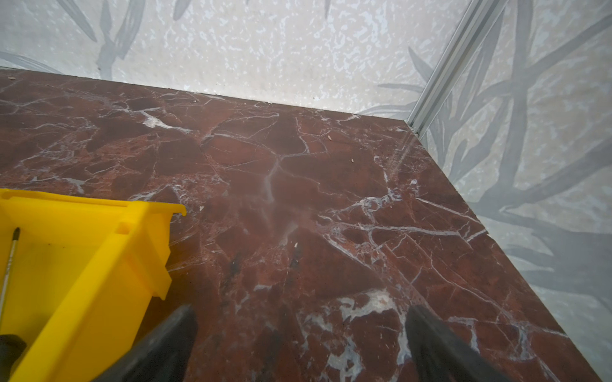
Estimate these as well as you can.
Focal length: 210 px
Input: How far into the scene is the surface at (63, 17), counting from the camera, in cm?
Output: Approx. 32.4 cm
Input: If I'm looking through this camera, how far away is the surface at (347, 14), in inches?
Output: Approx. 13.8 in
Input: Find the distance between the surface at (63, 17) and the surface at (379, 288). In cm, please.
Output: Approx. 55.3 cm
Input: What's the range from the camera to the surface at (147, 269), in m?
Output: Approx. 0.132 m
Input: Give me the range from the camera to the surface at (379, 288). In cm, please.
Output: Approx. 19.5 cm
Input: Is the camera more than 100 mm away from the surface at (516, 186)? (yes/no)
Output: Yes
